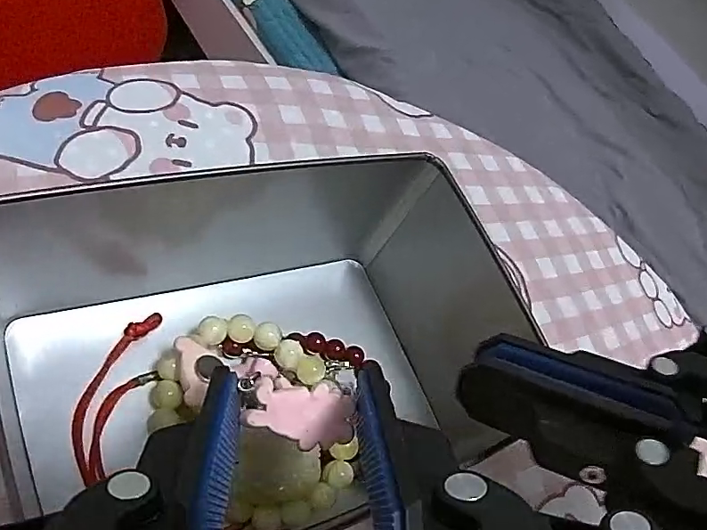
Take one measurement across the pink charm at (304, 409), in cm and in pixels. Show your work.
Physical span ≈ 1.4 cm
Endpoints: (290, 439), (316, 385)
Span in pixels = sqrt((316 - 290)^2 + (439 - 385)^2) = 60 px
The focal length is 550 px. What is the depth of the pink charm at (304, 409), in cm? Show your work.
Depth = focal length * physical span / span in pixels = 550 * 1.4 / 60 = 12.8 cm
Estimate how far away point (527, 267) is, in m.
0.263
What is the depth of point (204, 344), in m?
0.171
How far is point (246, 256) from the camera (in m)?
0.188
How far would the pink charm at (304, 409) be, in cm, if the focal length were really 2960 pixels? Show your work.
Depth = focal length * physical span / span in pixels = 2960 * 1.4 / 60 = 69.1 cm
